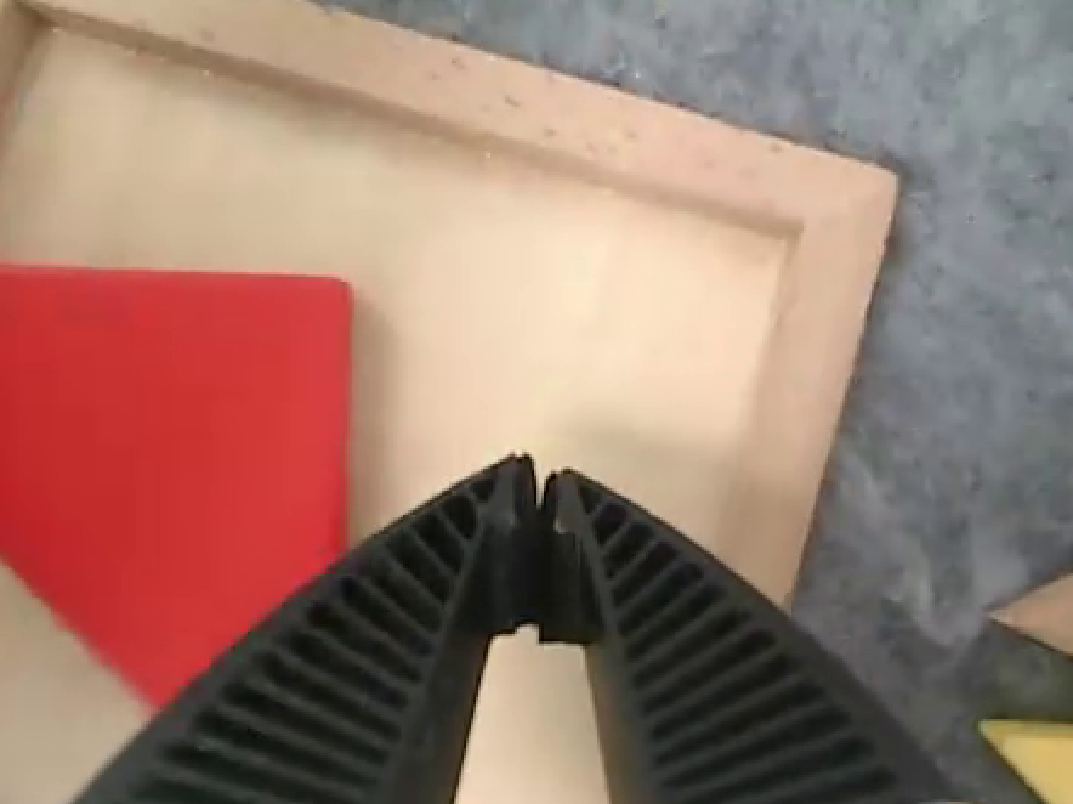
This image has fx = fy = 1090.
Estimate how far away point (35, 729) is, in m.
0.130
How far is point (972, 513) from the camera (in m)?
0.135
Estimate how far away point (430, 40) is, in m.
0.134
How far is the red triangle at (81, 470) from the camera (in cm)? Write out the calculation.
Real span ≈ 4.2 cm
Edge pixels: (78, 638), (86, 269)
Span in the image = √((86 − 78)² + (638 − 269)²) = 369 px
Distance = focal length × real span ÷ span in the image = 1090 × 4.2 ÷ 369 = 12.4 cm
